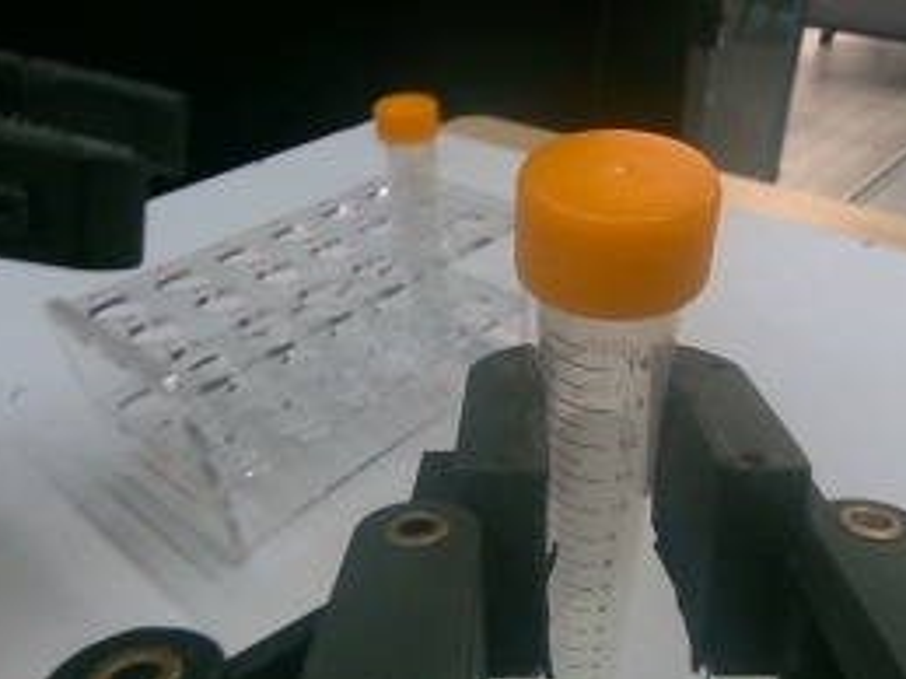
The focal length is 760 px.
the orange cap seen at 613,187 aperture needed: 1.9cm
